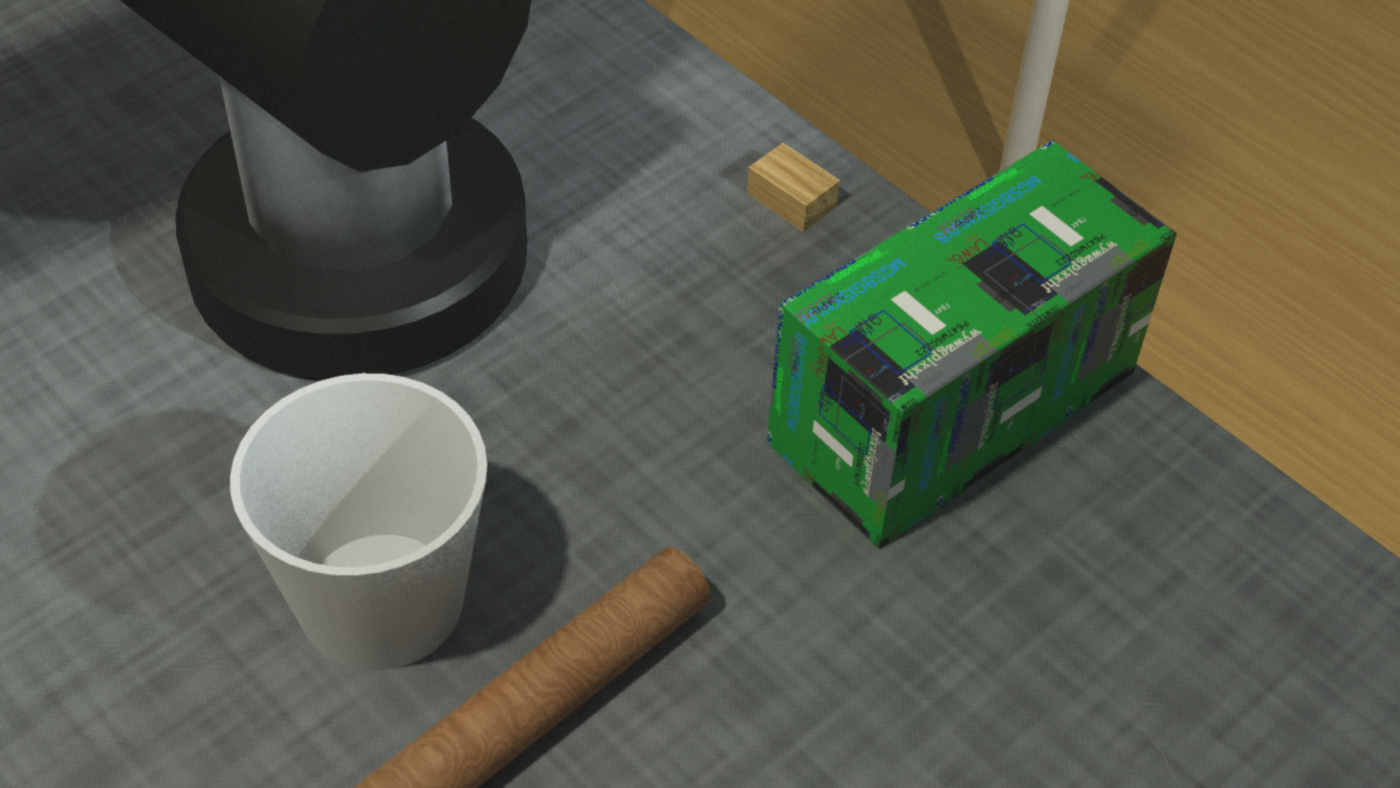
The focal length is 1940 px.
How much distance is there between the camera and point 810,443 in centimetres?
71.8

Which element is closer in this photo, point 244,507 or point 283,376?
point 244,507

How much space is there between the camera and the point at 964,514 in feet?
2.388

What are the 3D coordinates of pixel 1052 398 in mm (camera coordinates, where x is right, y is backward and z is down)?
(134, -735, 2)

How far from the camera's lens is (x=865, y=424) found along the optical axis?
2.226ft

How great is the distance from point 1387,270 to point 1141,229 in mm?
1119

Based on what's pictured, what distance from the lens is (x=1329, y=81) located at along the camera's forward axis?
6.229ft

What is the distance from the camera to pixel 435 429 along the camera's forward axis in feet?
2.187

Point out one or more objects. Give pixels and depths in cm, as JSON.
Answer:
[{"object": "box", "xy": [963, 339], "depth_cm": 67.6}]

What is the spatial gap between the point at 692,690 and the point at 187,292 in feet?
0.904

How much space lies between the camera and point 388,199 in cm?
72.9

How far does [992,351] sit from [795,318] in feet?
0.228

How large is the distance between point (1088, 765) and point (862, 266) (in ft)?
0.628

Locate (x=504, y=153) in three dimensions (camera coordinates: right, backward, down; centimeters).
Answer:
(-8.0, -79.6, -9.9)

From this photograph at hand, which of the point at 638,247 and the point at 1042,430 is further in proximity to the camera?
the point at 638,247

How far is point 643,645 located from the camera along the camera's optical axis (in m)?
0.668

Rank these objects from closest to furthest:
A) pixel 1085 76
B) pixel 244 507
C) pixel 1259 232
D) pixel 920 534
pixel 244 507 < pixel 920 534 < pixel 1259 232 < pixel 1085 76

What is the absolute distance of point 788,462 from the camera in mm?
739
